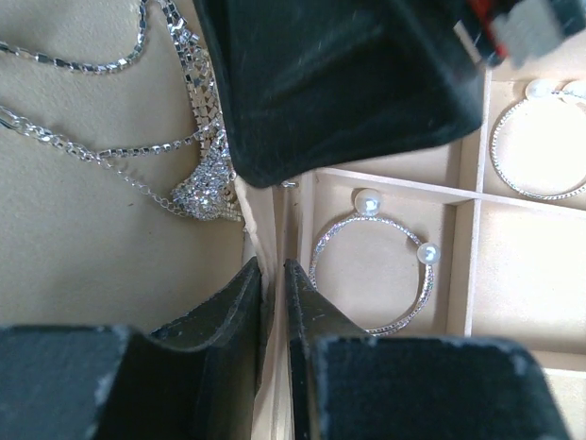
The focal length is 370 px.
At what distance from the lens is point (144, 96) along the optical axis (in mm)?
110

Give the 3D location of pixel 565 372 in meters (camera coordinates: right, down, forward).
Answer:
(0.130, 0.073, 0.175)

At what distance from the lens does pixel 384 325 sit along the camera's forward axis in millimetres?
207

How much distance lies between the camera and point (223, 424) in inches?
2.71

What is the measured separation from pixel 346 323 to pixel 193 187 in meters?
0.07

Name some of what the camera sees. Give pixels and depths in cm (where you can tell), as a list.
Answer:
- thin partition wall (255, 226): 13.2 cm
- pearl bangle (368, 203)

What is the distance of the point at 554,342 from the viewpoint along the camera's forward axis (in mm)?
195

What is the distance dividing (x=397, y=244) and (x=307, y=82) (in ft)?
0.49

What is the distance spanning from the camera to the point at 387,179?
0.671ft

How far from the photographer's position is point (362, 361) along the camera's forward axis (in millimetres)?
32

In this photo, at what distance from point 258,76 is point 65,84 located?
1.82 inches

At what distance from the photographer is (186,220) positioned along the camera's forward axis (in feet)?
0.42

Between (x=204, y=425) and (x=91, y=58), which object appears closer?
(x=204, y=425)

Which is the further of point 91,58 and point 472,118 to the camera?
point 91,58

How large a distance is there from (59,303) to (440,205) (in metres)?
0.19

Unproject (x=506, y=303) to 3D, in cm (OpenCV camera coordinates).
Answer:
(11.6, 4.5, 20.0)

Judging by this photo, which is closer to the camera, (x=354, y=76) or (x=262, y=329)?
(x=354, y=76)

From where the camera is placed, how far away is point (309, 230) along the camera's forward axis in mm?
198
